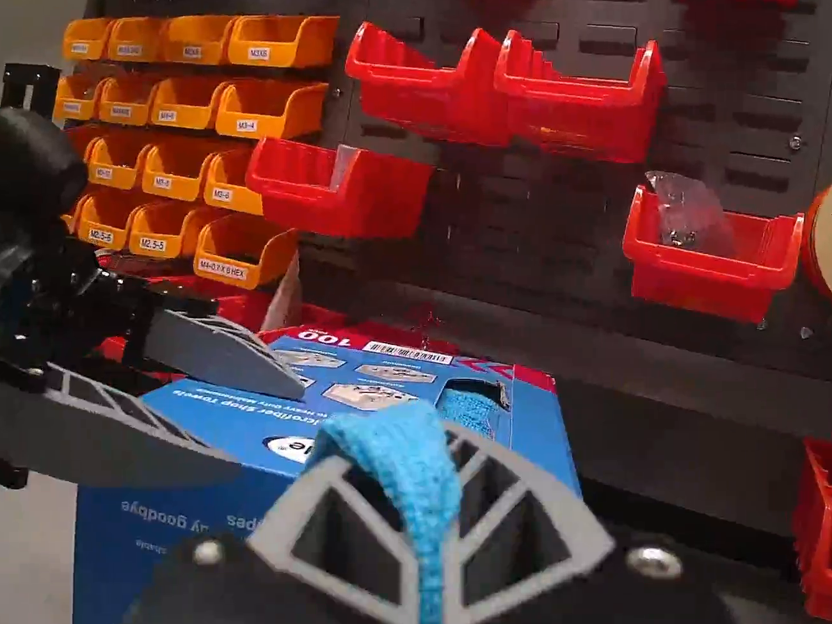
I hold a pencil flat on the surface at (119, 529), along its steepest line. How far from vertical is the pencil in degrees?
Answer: 1°
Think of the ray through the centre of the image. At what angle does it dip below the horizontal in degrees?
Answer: 9°
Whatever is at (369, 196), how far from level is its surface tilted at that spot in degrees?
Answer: 82°
